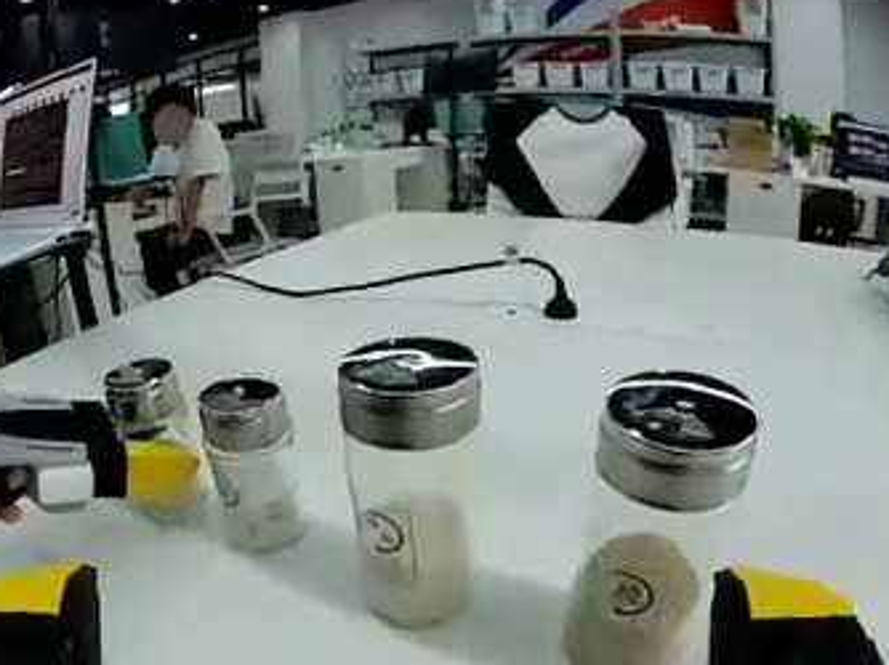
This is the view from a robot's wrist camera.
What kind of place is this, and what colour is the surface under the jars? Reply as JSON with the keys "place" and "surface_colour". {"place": "office", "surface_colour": "white"}
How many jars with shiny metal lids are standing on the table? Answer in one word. Four
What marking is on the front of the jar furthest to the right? a dark circular mark with a character inside
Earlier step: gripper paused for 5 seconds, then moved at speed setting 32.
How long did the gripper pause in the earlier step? 5 seconds
Set the gripper width for the taller bottle at column 411, row 480: how wide is it (inches)? 1.7 in.
